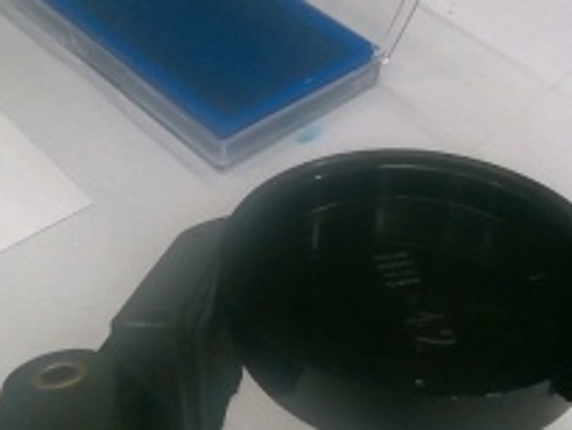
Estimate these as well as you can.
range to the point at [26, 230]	0.190 m
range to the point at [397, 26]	0.287 m
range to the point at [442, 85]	0.263 m
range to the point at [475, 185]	0.089 m
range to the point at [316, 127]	0.235 m
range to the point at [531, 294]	0.080 m
